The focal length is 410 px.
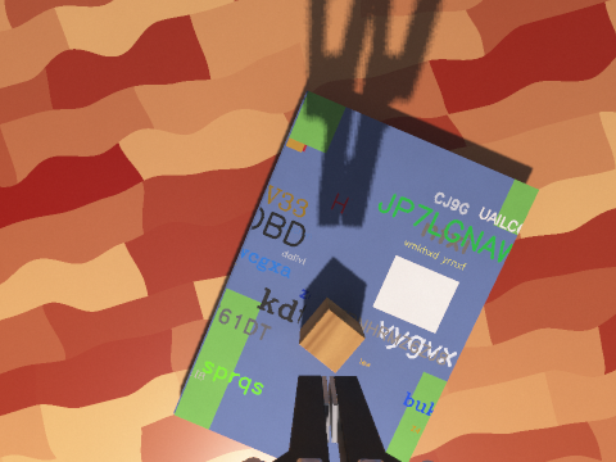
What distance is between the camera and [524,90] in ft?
0.76

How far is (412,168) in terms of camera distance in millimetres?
223

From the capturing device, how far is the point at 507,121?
9.17 inches

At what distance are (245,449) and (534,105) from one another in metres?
0.26

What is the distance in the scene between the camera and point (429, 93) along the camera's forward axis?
0.760 ft

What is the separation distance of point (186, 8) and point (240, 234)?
130 millimetres

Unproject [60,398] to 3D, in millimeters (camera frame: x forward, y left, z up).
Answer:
(249, 152, -103)

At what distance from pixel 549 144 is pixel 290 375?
0.640ft

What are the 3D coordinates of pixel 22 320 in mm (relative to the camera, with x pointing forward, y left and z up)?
(244, 173, -54)

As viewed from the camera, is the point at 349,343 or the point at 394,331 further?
the point at 394,331

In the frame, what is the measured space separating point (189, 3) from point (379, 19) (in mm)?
106

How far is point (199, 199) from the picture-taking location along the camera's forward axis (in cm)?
23.8

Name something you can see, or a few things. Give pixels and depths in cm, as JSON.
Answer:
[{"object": "block", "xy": [331, 335], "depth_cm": 20.7}, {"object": "book", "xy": [363, 253], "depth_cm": 22.7}]

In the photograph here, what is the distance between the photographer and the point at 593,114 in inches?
9.15

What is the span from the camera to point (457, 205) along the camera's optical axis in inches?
8.85

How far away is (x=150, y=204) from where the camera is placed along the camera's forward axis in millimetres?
238
